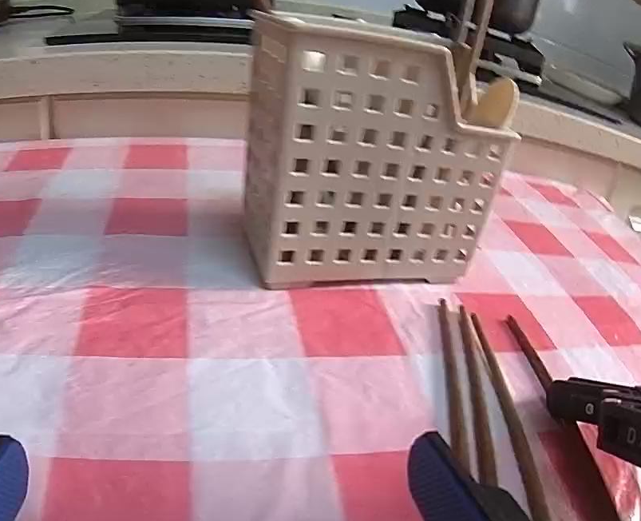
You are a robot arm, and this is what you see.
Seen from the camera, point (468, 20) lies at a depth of 31 cm.
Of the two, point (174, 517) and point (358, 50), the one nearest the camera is point (174, 517).
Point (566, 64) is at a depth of 117 cm.
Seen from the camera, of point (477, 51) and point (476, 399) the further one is point (477, 51).
